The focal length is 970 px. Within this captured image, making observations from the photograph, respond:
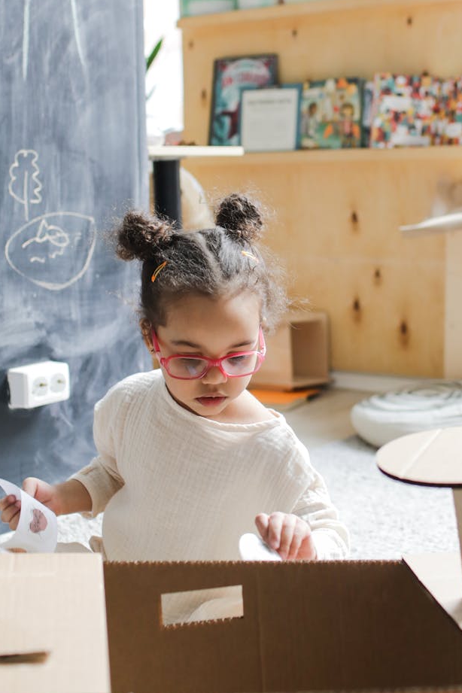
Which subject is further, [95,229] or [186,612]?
[95,229]

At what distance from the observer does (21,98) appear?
5.67 feet

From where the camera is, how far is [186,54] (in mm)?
3345

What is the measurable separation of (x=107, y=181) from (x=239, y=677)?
54.5 inches

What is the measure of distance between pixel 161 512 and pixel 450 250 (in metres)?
1.87

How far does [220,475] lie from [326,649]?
0.46 metres

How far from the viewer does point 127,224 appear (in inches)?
46.3

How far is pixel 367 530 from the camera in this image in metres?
1.85

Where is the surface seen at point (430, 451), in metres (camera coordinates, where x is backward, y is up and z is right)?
(-0.70, -0.08, 0.14)

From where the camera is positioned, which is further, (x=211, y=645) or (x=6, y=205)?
(x=6, y=205)

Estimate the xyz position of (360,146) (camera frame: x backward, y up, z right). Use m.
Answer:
(-2.97, 0.62, 0.40)

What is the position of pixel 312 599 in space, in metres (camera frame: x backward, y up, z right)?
(-0.67, -0.17, 0.06)

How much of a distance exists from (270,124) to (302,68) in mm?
216

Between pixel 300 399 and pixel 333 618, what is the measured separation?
2.26 metres

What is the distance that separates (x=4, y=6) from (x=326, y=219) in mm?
1659

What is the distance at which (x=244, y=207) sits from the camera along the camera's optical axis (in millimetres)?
1180

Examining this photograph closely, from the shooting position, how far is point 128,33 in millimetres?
1945

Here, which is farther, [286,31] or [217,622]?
[286,31]

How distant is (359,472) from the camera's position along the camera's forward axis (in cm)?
224

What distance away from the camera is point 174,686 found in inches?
26.9

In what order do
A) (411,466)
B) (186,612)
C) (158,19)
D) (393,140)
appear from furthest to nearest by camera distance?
(158,19)
(393,140)
(186,612)
(411,466)

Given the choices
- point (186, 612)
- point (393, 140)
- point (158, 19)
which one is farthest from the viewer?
point (158, 19)

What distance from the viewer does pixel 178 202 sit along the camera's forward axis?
237 cm
